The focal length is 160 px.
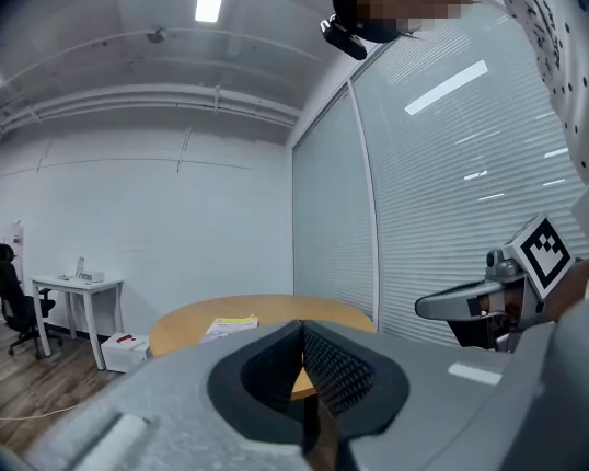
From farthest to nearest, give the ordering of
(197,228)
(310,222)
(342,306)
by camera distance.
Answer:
(197,228) → (310,222) → (342,306)

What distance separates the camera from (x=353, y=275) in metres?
0.98

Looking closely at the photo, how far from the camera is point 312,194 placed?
4.967 ft

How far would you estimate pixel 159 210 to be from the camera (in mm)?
1592

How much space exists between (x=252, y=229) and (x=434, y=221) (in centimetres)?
181.6

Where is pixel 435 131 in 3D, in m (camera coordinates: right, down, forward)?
(0.617, -0.468, 0.522)

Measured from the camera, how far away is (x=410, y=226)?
2.162 feet

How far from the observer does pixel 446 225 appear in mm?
506

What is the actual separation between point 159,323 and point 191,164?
1903mm

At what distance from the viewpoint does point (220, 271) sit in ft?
5.87

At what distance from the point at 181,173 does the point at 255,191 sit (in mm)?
957

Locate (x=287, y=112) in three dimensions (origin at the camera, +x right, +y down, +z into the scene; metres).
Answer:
(-0.101, -1.537, 1.792)

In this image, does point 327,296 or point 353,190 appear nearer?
point 353,190

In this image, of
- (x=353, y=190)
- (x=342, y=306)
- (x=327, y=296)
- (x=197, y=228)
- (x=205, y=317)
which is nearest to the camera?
(x=205, y=317)

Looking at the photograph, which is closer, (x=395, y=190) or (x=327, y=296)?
(x=395, y=190)

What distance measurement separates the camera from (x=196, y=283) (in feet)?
5.46

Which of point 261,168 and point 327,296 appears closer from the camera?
point 327,296

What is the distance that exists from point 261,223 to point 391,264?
1.62m

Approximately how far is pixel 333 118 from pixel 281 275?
70.51 inches

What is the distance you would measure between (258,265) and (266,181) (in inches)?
44.02

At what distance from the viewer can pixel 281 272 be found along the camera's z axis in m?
2.05

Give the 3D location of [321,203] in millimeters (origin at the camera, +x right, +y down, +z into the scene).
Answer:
(227, -277, 1377)

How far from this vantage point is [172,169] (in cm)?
170.0
